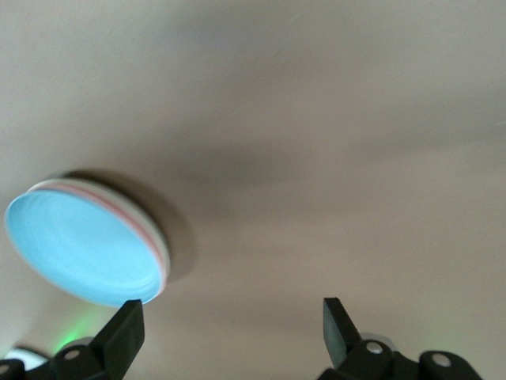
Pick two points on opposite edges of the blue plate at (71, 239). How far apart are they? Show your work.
True size ≈ 20.1 cm
Edges: (9, 206), (159, 291)
Apparent size = √((159 - 9)² + (291 - 206)²) = 172 px
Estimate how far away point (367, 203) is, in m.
0.29
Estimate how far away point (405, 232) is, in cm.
30.3
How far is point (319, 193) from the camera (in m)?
0.30
